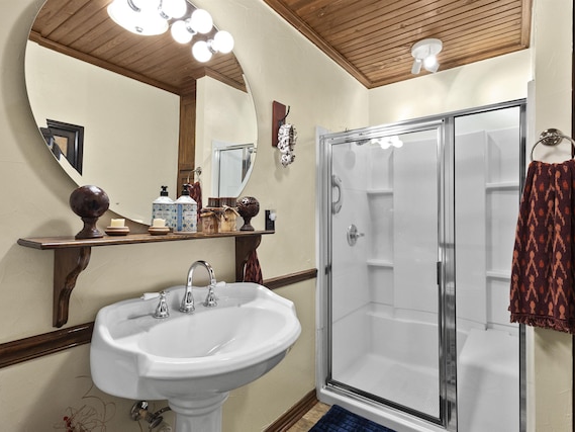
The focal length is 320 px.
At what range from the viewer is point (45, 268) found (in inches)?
39.4

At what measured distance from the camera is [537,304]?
4.13ft

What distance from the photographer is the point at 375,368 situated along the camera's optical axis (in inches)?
86.9

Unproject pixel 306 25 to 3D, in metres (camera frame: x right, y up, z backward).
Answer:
(0.13, 1.22, -2.03)

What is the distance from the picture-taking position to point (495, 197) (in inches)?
70.1

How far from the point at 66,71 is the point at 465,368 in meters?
2.27

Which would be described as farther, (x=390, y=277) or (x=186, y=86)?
(x=390, y=277)

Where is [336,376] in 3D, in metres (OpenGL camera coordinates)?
(0.34, -1.10, -2.17)

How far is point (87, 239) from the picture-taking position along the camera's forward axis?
3.09 ft

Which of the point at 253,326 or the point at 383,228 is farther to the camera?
the point at 383,228

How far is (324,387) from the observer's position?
214cm

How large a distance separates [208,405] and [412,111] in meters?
2.62

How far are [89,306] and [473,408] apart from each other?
6.44 ft

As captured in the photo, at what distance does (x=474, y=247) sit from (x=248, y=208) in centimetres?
132

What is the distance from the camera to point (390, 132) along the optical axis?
196cm

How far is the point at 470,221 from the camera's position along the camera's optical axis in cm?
180

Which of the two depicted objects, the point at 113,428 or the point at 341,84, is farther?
the point at 341,84

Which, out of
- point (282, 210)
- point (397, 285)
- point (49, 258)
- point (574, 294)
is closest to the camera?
point (49, 258)

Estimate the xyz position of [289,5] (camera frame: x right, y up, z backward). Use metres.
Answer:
(0.02, 1.23, -1.85)

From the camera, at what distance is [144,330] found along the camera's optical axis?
108 centimetres

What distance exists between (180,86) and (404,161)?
56.7 inches

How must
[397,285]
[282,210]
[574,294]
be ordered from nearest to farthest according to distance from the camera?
[574,294]
[282,210]
[397,285]

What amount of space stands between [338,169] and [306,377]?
1410mm
